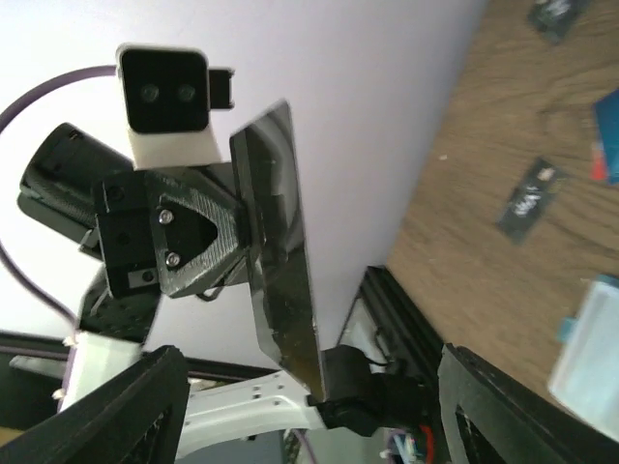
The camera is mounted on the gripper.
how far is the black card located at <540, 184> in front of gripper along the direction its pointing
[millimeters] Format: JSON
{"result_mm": 293}
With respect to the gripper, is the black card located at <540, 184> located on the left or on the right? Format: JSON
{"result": "right"}
